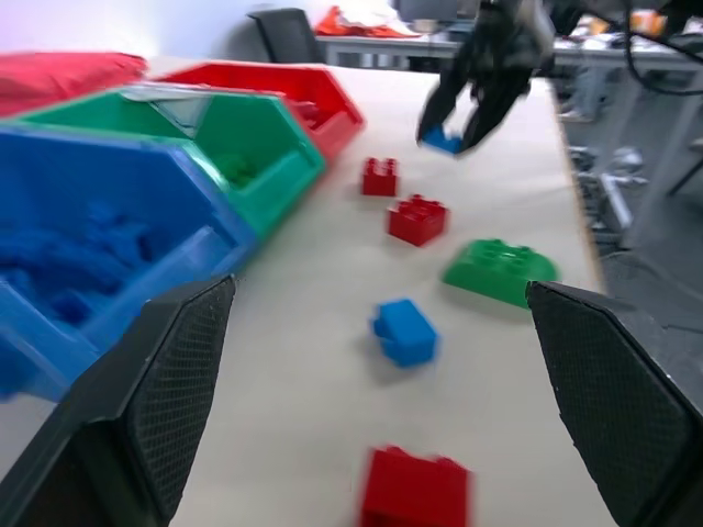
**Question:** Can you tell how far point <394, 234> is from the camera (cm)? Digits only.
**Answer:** 30.7

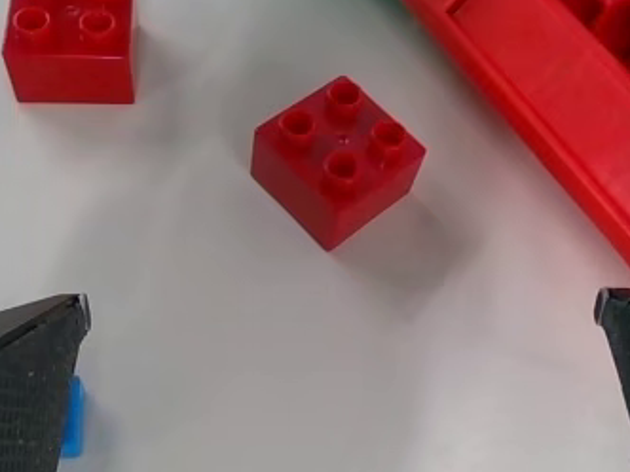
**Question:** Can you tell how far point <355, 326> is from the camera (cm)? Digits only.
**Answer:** 18.0

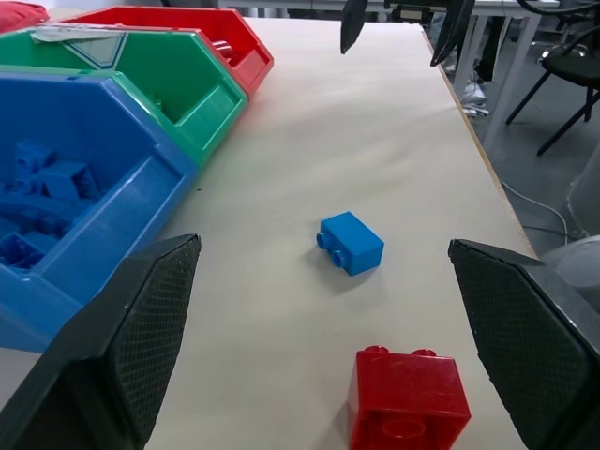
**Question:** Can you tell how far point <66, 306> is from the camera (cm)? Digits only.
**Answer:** 12.2

